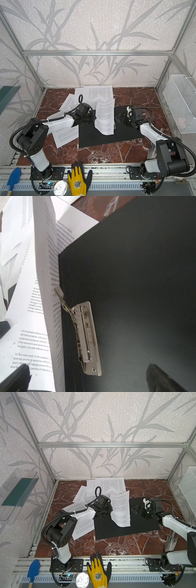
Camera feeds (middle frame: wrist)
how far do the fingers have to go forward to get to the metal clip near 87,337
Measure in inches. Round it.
Close to 3 in.
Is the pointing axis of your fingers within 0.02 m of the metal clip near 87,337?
no
